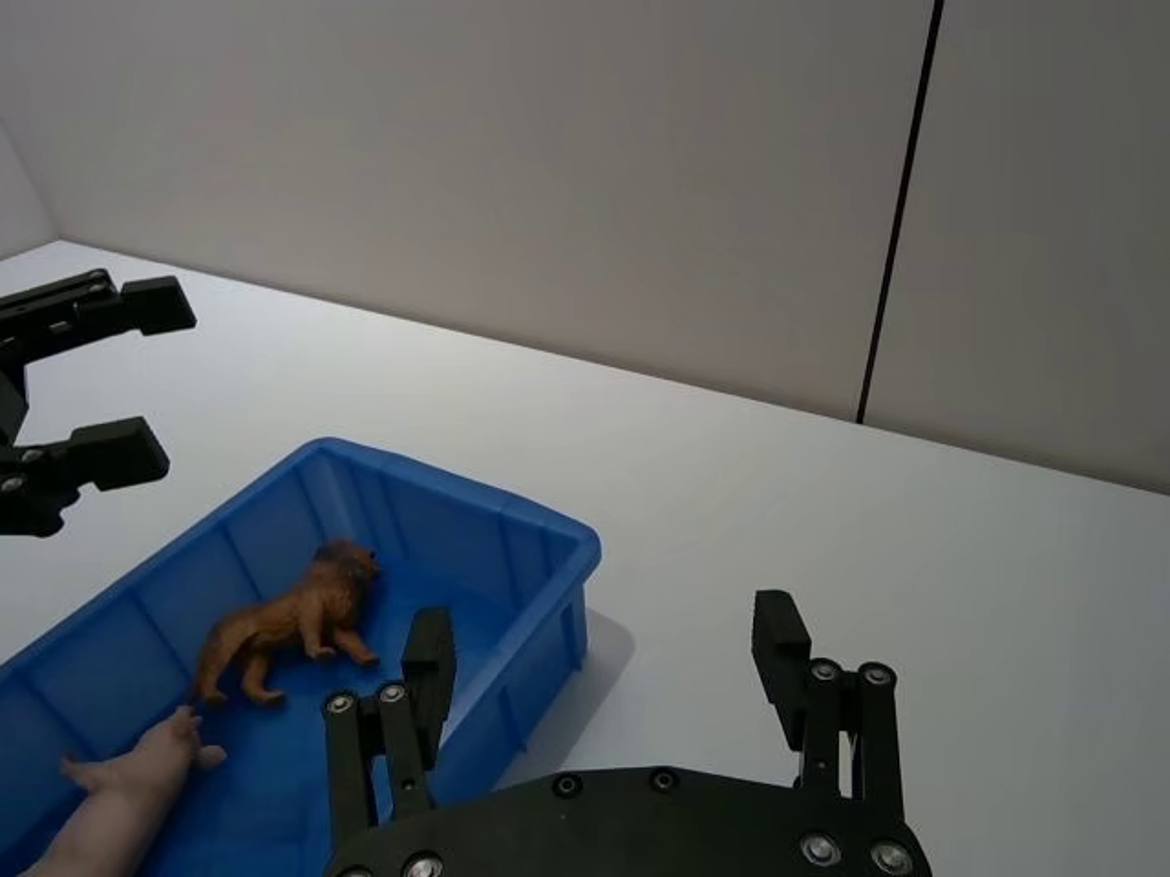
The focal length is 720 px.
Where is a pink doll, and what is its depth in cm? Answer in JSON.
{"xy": [119, 777], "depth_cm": 27.7}
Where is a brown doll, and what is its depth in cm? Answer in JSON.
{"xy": [284, 623], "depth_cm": 33.4}
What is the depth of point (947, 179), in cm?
37.8
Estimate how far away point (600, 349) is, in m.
0.566
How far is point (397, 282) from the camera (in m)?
0.642
